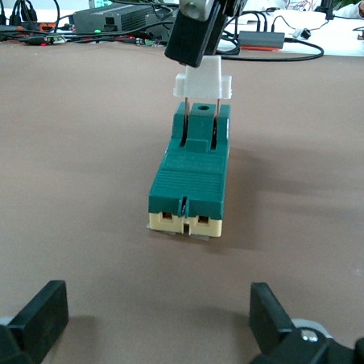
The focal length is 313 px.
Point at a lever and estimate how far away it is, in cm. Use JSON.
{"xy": [203, 80], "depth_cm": 21.7}
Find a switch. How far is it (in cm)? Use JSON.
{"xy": [191, 176], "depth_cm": 19.6}
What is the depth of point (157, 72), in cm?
49.2
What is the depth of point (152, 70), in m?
0.501
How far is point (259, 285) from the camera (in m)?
0.146
